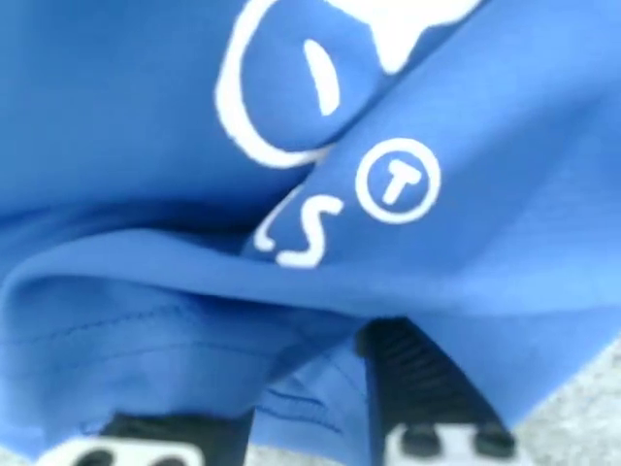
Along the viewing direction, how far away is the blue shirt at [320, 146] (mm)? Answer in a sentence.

Seen from the camera, the blue shirt at [320, 146] lies at a depth of 103 mm.

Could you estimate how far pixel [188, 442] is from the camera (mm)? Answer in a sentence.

Pixel [188, 442] sits 78 mm from the camera.

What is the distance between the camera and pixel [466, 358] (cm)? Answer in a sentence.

The estimated depth of pixel [466, 358] from the camera is 12.0 cm.

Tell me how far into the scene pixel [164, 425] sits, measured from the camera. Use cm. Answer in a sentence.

Relative to the camera, pixel [164, 425] sits at a depth of 8.3 cm.

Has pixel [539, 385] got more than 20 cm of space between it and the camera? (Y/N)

N

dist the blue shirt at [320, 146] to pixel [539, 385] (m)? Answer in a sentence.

The blue shirt at [320, 146] and pixel [539, 385] are 0.089 m apart.

